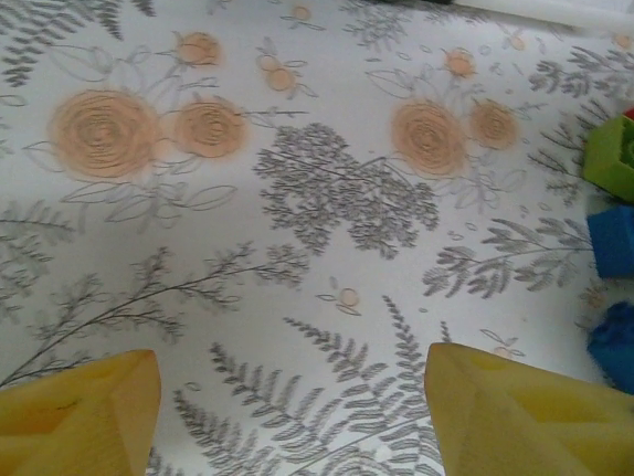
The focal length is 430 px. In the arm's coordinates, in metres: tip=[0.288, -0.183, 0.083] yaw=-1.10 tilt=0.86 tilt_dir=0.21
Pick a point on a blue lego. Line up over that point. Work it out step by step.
Blue lego: pixel (610, 226)
Where the gripper would land: (240, 373)
Offset right in the image: about 0.178 m
Offset up in the image: about 0.064 m
Image right, in the arm's axes = (cos(yaw), sin(yaw)) = (cos(-1.10), sin(-1.10)) = (0.454, -0.891)
Image up, in the arm's axes = (-sin(yaw), cos(yaw)) = (0.891, 0.454)
Move = offset right * image right + offset up * image up = 0.178 * (0.454, -0.891) + 0.064 * (0.891, 0.454) = (0.138, -0.130) m
New position = tip + move = (0.288, -0.183) + (0.138, -0.130) = (0.426, -0.313) m
Distance to move = sqrt(0.138^2 + (-0.130)^2) = 0.190 m
Lined up before moving (within 0.02 m)? 0.190 >= 0.02, so no
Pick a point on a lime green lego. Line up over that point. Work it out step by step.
Lime green lego: pixel (610, 141)
Where the gripper would land: (240, 373)
Offset right in the image: about 0.184 m
Offset up in the image: about 0.107 m
Image right, in the arm's axes = (cos(yaw), sin(yaw)) = (cos(-1.10), sin(-1.10)) = (0.454, -0.891)
Image up, in the arm's axes = (-sin(yaw), cos(yaw)) = (0.891, 0.454)
Move = offset right * image right + offset up * image up = 0.184 * (0.454, -0.891) + 0.107 * (0.891, 0.454) = (0.179, -0.115) m
New position = tip + move = (0.288, -0.183) + (0.179, -0.115) = (0.467, -0.298) m
Distance to move = sqrt(0.179^2 + (-0.115)^2) = 0.213 m
Lined up before moving (within 0.02 m)? 0.213 >= 0.02, so no
